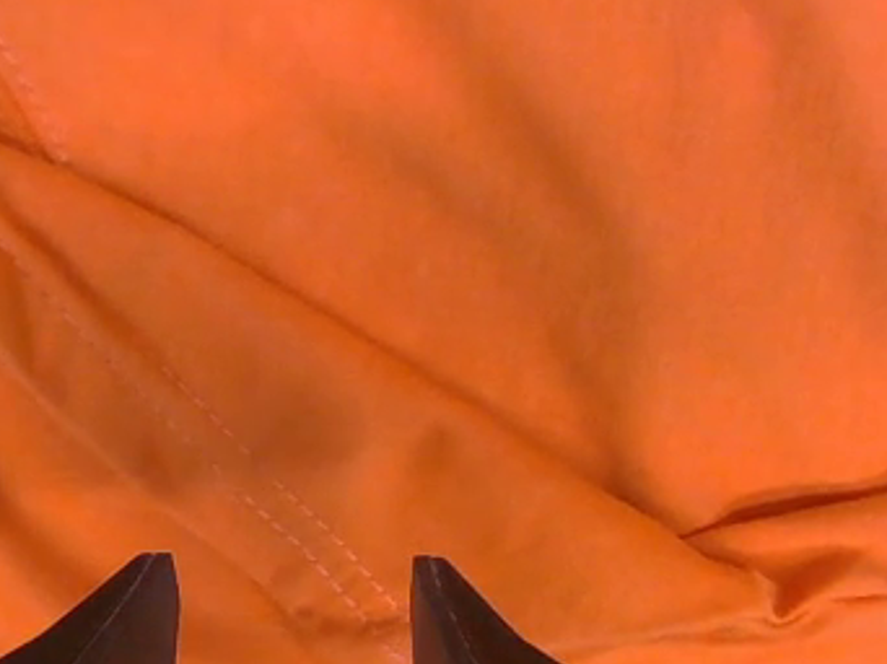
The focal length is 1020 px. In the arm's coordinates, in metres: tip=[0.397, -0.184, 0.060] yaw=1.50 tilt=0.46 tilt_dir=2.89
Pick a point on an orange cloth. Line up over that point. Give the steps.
Orange cloth: pixel (623, 213)
Spot straight below the gripper: (280, 470)
Error right in the picture: about 0.058 m
Error up in the picture: about 0.044 m
Picture right, in the arm's axes = (cos(yaw), sin(yaw)) = (cos(1.50), sin(1.50)) = (0.071, 0.997)
Picture up, in the arm's axes = (-sin(yaw), cos(yaw)) = (-0.997, 0.071)
Move = error right * picture right + error up * picture up = 0.058 * (0.071, 0.997) + 0.044 * (-0.997, 0.071) = (-0.040, 0.061) m
New position = tip + move = (0.397, -0.184) + (-0.040, 0.061) = (0.357, -0.123) m
Length of the move = sqrt((-0.040)^2 + 0.061^2) = 0.073 m
Lined up to begin with (within 0.02 m)? 0.073 >= 0.02, so no
